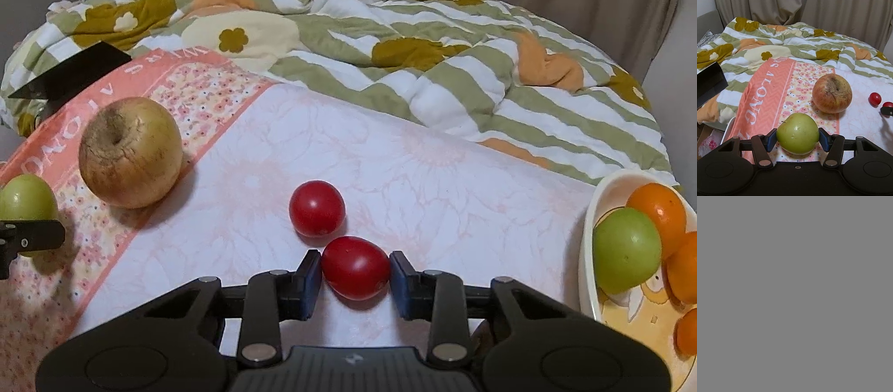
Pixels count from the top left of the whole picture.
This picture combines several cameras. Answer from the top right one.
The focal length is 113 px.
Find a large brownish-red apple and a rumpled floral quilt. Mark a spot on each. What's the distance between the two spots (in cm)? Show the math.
Large brownish-red apple: at (832, 93), depth ≈ 16.6 cm
Rumpled floral quilt: at (783, 39), depth ≈ 74.2 cm
Gap across the image ≈ 50.5 cm
Depth gap = 74.2 - 16.6 = 57.6 cm
Distance = sqrt(gap across the image^2 + depth gap^2) = sqrt(50.5^2 + 57.6^2) = 76.6 cm
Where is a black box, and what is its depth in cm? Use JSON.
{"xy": [703, 86], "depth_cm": 47.0}
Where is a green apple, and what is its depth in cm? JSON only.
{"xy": [798, 133], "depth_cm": 11.7}
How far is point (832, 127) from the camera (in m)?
0.192
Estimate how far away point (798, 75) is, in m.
0.264
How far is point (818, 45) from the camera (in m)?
0.742
